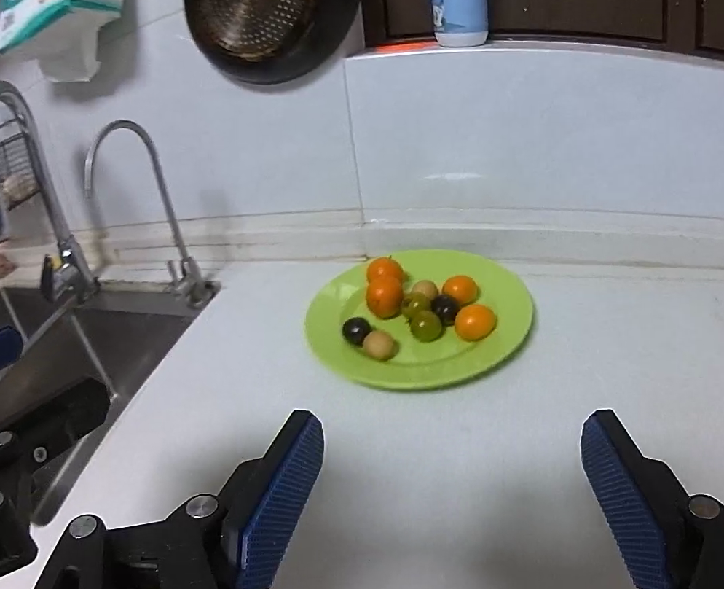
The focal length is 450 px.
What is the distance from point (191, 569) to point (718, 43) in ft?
2.053

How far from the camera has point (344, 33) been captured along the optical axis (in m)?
0.421

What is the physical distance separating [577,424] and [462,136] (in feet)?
1.052

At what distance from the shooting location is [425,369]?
367 millimetres

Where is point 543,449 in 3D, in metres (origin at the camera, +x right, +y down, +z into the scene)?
(0.126, 0.112, 0.289)

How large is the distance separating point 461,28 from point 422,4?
0.272 feet

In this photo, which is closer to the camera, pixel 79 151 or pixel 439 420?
pixel 439 420

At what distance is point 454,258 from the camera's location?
49.7 cm

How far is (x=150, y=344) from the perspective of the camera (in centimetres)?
51.0

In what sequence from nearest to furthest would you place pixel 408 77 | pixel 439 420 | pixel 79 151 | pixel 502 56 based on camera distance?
pixel 439 420 → pixel 502 56 → pixel 408 77 → pixel 79 151

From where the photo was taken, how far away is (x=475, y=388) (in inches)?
13.93

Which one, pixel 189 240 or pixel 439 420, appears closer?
pixel 439 420

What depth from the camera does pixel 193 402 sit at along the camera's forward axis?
39.5 cm

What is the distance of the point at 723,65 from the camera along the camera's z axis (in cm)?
33.1

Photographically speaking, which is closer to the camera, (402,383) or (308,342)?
(402,383)

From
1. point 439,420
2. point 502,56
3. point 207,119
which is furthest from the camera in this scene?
point 207,119

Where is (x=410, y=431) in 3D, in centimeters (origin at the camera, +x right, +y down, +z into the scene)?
(3.5, 10.4, 33.0)

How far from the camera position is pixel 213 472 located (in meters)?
0.324

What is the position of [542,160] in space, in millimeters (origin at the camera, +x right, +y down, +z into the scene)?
(193, -148, 447)

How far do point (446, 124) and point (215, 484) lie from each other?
0.414 meters

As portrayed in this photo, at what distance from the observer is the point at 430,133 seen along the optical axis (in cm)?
46.9

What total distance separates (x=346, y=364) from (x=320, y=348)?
0.034m

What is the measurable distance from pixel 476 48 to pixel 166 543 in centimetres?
47.4
